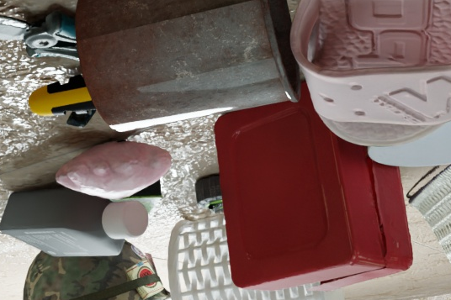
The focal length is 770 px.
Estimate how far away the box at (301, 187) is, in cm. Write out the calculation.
Opposite edges: (304, 84), (304, 283)
Real size ≈ 16.4 cm
Apparent size = 283 - 84 = 199 px
Depth = focal length * real size / apparent size = 770 * 16.4 / 199 = 63.5 cm
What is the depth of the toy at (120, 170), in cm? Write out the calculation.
Opposite edges: (56, 174), (170, 167)
Real size ≈ 10.5 cm
Apparent size = sqrt((170 - 56)^2 + (174 - 167)^2) = 114 px
Depth = focal length * real size / apparent size = 770 * 10.5 / 114 = 70.9 cm
